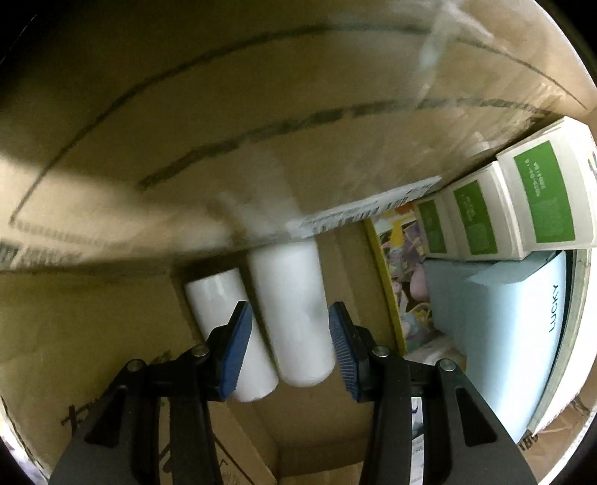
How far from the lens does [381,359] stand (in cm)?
6.9

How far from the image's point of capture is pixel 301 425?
0.189 metres

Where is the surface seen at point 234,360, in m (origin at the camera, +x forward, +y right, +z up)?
(0.078, -0.023, -0.043)

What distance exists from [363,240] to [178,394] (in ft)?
0.553

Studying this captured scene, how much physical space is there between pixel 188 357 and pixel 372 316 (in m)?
0.157

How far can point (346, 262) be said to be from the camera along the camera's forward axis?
0.606 ft

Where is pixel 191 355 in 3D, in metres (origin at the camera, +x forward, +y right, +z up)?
(0.071, -0.037, -0.039)

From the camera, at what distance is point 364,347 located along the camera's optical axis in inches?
3.00

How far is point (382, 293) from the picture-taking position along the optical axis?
18.3cm

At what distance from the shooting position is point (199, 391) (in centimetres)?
5.4

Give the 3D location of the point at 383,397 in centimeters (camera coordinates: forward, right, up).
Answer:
(5.1, 2.5, -4.2)

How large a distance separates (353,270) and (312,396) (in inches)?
5.09

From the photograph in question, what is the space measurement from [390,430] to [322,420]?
0.199 m

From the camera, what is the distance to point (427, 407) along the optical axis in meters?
0.053

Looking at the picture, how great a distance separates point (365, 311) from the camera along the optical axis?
18.4cm

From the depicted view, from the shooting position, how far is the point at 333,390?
18.7 centimetres

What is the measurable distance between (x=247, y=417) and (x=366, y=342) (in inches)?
7.76
